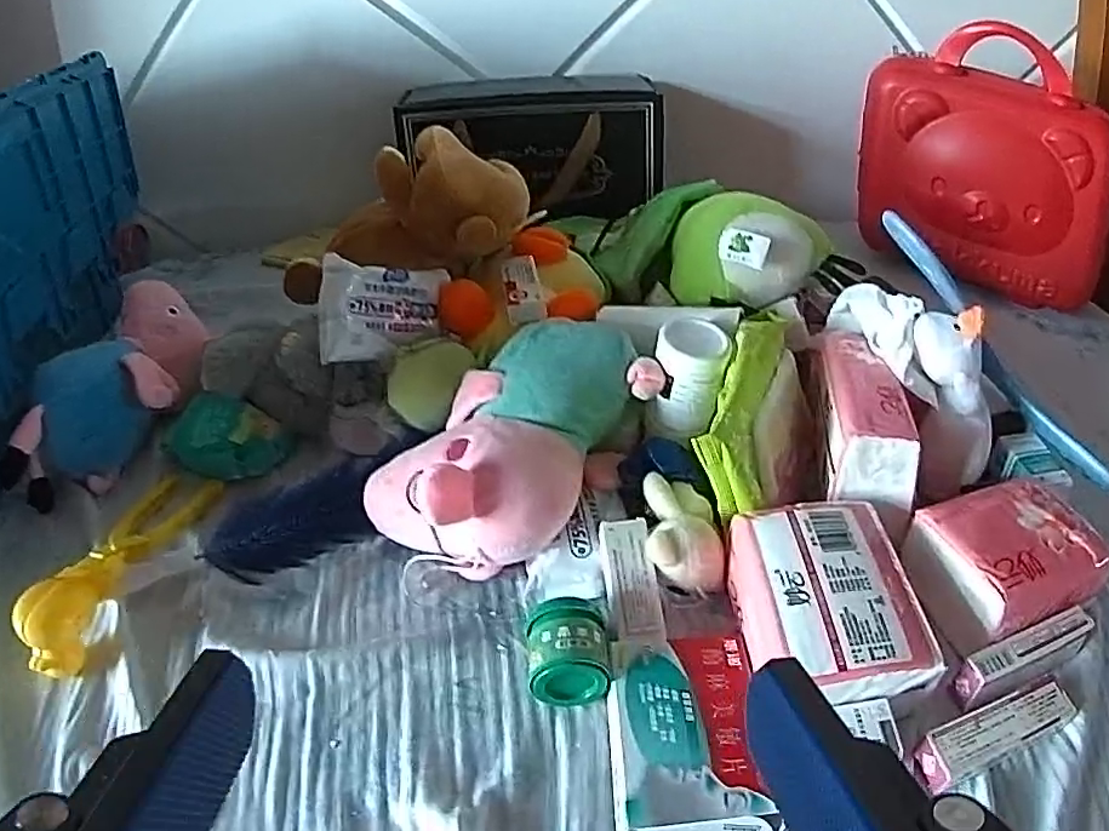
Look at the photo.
Splitting the picture with one vertical line so the yellow clip toy and the pink pig plush land on different sides, which side gets the pink pig plush: left or right? right
Plotting raw top-origin pixel (x, y) centers on a standard y-up chart, which point sits nearer the chart's bottom, the pink pig plush or the yellow clip toy? the pink pig plush
For a grab at the centre of this view, which way would the grab be too far relative to the yellow clip toy, left or right? right
